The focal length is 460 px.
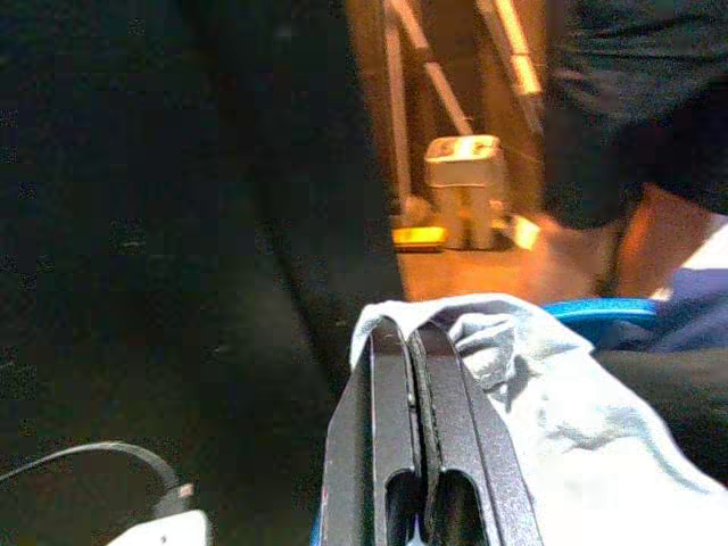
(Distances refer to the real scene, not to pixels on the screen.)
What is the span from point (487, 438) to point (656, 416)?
5.9 centimetres

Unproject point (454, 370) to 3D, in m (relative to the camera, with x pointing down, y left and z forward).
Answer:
(0.019, -0.016, 0.084)

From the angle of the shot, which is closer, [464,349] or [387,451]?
[387,451]

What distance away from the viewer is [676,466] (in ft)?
0.320

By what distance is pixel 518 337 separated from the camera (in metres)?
0.114

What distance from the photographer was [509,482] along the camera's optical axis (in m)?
0.066

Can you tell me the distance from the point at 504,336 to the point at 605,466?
3.5 cm

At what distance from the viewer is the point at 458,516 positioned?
0.069 m

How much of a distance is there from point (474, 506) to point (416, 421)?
0.050 ft

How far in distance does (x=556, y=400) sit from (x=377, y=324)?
0.050 meters

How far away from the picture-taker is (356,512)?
62 mm

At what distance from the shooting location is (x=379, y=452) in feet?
0.227

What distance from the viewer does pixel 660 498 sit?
0.095m

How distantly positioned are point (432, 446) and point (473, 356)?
0.146 ft

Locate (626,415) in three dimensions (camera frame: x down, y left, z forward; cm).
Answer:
(3.4, -6.0, 10.6)

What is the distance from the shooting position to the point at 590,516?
93 millimetres

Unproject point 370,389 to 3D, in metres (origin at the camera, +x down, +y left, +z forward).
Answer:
(0.022, -0.001, 0.082)

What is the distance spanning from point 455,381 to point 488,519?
24 mm

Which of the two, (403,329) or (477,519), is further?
(403,329)

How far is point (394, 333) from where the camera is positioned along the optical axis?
9.6 cm

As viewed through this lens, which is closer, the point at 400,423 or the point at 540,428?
the point at 400,423
